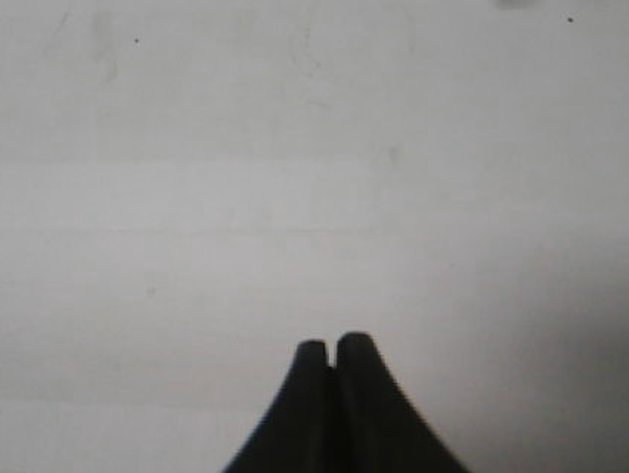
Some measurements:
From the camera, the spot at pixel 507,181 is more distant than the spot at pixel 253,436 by 21.0 centimetres.
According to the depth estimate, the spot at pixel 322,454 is 8.1 centimetres from the camera.
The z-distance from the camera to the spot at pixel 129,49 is 32.2 centimetres.
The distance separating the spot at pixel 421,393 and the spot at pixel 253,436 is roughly 21.8 centimetres.
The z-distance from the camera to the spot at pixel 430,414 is 29.2 centimetres.
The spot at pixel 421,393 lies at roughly 29.3 centimetres from the camera.
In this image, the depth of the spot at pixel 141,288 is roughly 31.4 centimetres.
